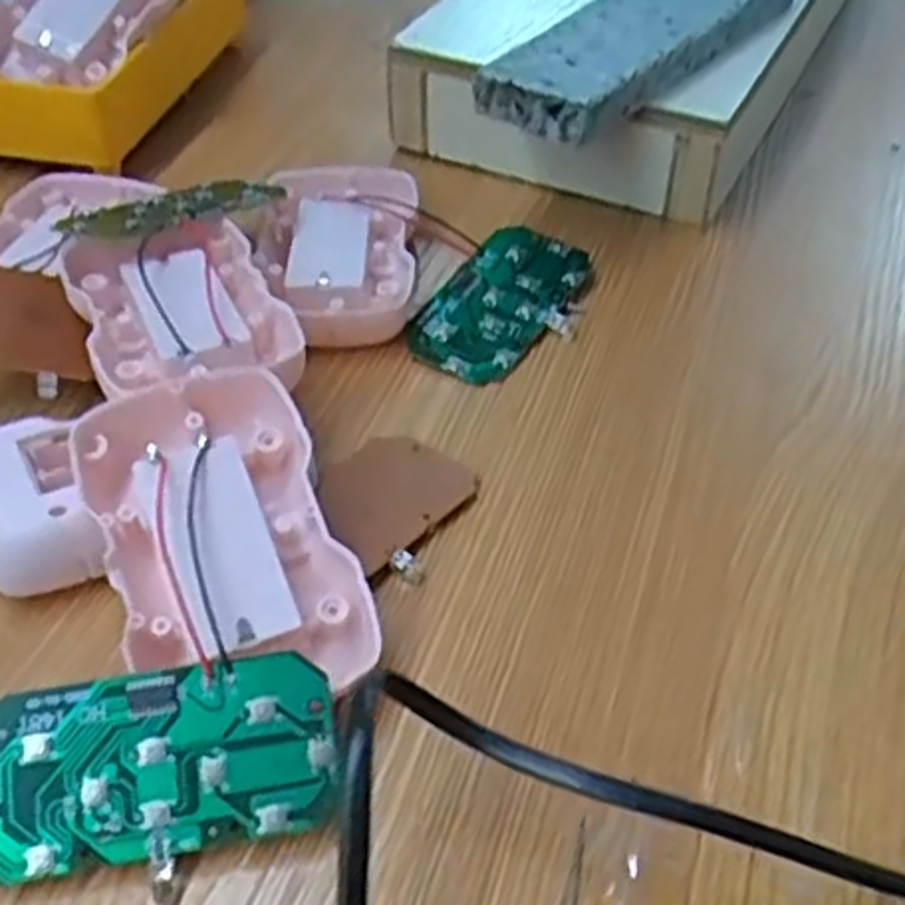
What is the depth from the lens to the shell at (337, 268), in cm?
37.8
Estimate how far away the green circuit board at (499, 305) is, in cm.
36.6
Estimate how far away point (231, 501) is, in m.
0.258
